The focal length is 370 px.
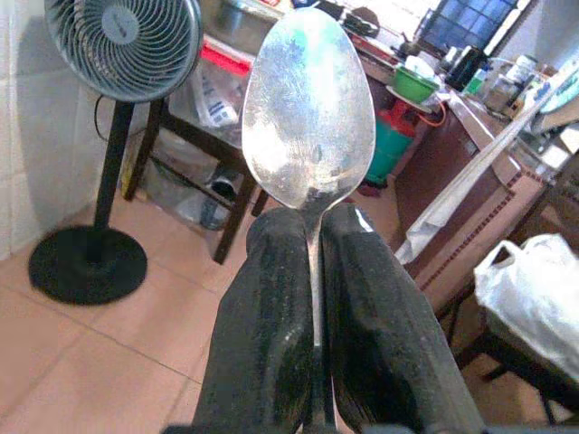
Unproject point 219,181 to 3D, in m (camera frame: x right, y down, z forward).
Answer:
(-0.249, -0.109, 1.289)

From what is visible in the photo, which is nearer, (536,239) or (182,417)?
(182,417)

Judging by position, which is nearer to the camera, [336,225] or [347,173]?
[336,225]

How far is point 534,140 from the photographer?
44.94 inches

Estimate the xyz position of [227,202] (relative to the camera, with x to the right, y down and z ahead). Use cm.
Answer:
(-18.6, -3.0, 108.7)

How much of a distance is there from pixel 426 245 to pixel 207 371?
1488mm

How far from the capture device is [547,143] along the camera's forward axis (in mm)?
1073

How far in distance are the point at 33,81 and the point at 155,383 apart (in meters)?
0.695

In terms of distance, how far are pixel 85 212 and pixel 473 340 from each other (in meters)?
1.129

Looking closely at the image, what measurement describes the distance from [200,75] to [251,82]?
3.009 feet

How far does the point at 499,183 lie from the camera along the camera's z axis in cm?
117.3

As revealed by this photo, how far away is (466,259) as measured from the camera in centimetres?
121.8

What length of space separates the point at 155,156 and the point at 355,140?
111.0 cm

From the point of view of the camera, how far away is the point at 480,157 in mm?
1283

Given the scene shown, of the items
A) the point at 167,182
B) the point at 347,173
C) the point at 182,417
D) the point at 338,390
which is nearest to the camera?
the point at 338,390

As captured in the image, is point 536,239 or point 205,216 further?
point 205,216

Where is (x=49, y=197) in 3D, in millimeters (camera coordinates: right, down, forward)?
(-618, -37, 936)

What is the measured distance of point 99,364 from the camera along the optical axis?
82.0 cm

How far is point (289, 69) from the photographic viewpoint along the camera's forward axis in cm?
11.1

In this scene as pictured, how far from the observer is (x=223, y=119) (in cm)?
96.5

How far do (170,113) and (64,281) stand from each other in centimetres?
51.2

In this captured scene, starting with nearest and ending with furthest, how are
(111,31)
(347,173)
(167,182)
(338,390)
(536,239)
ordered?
(338,390) → (347,173) → (111,31) → (536,239) → (167,182)

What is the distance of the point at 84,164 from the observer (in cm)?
100.6
